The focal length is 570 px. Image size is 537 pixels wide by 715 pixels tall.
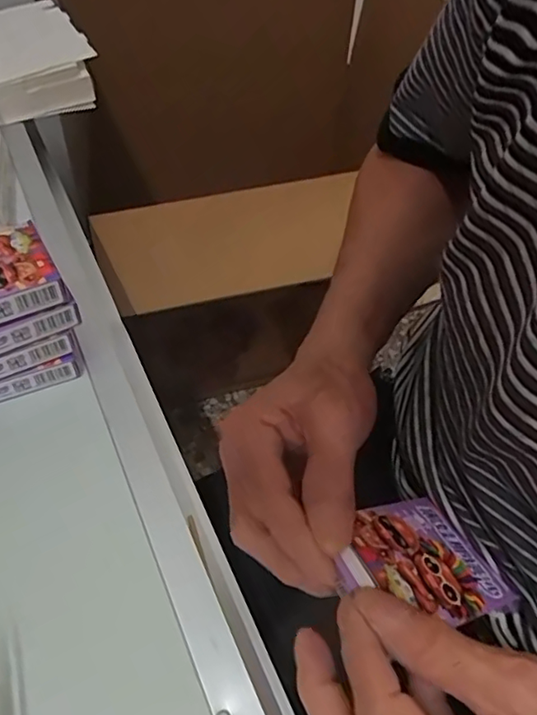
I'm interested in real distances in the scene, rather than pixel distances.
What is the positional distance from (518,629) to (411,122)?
0.303 metres

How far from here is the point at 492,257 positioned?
0.882 ft

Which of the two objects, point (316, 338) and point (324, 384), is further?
point (316, 338)

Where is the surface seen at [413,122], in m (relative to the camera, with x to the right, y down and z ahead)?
(0.090, -0.147, 0.378)

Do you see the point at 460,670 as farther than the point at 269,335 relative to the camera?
No

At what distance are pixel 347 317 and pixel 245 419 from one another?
0.300 feet

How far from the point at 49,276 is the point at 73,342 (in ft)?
0.193

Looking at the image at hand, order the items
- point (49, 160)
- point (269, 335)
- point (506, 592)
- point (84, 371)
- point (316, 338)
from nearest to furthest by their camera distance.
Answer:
point (506, 592) → point (316, 338) → point (84, 371) → point (49, 160) → point (269, 335)

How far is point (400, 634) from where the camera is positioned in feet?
0.719

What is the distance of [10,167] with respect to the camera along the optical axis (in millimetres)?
559

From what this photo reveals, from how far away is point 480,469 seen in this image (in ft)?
0.936

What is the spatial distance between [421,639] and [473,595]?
66 mm

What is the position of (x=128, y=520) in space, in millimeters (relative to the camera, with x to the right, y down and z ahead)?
(-95, 111, 376)

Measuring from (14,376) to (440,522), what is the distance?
0.280 m

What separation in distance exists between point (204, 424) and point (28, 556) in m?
0.829

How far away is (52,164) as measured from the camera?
0.697m

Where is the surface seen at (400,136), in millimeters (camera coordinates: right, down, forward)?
(84, -141, 385)

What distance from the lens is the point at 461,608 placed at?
10.24 inches

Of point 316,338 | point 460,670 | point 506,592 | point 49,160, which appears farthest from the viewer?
point 49,160

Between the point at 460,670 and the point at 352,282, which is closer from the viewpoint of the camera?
the point at 460,670

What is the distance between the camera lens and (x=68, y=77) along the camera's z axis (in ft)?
2.114

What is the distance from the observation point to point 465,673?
0.676 feet

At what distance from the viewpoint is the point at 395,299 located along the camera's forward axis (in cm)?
37.5
